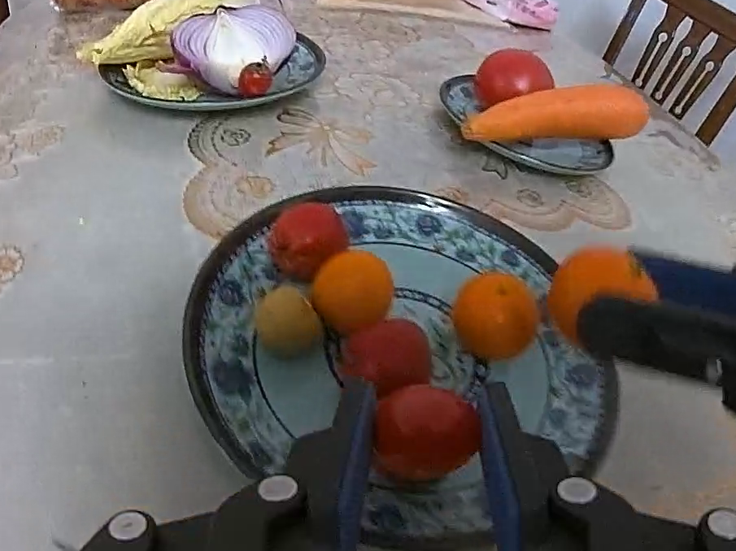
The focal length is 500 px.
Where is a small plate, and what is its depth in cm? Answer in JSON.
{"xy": [304, 65], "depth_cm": 35.0}
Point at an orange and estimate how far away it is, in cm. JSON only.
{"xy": [494, 311], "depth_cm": 18.8}
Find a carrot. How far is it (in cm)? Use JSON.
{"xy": [589, 113], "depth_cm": 33.9}
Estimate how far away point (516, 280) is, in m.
0.199
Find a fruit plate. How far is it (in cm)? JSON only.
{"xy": [254, 399], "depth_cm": 16.2}
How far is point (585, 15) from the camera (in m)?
1.362
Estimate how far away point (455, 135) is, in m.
0.355
